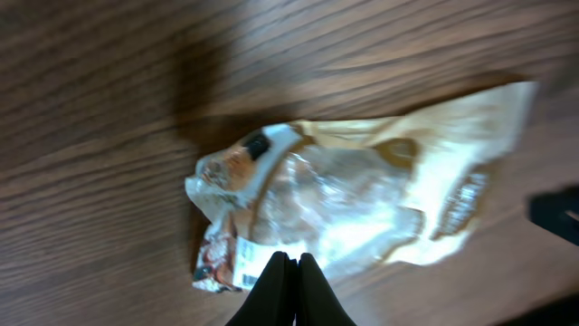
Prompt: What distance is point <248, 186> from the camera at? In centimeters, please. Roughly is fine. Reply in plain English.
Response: The depth of point <248, 186> is 15 centimeters.

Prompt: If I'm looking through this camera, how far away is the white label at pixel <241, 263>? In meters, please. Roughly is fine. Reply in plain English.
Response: Looking through the camera, the white label at pixel <241, 263> is about 0.17 meters away.

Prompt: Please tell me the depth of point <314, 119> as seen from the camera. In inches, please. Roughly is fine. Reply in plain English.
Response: The camera sees point <314, 119> at a depth of 7 inches.

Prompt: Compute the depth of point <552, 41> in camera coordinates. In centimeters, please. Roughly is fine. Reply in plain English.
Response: In this image, the depth of point <552, 41> is roughly 18 centimeters.

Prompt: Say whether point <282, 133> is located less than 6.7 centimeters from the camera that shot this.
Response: No.

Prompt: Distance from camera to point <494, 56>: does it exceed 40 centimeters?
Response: No.

